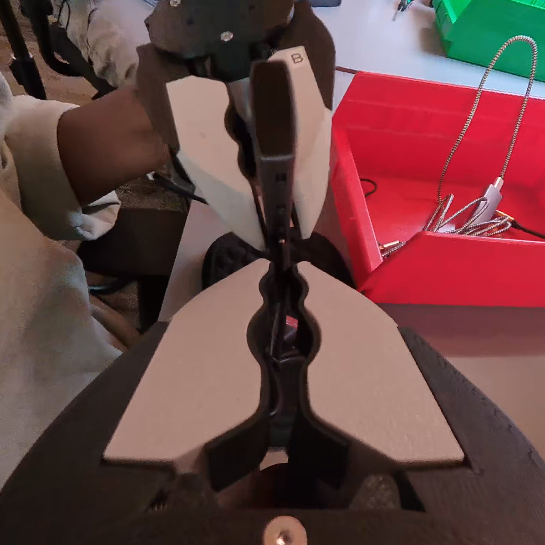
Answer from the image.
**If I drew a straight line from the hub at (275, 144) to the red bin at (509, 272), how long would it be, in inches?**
10.1 inches or so.

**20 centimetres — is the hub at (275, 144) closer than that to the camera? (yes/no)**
yes

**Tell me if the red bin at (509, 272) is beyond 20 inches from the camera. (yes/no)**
no

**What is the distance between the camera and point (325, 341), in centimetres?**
Depth: 8.9 centimetres.

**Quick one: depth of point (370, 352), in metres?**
Looks like 0.085 metres.

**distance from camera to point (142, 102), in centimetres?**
17.2 centimetres.

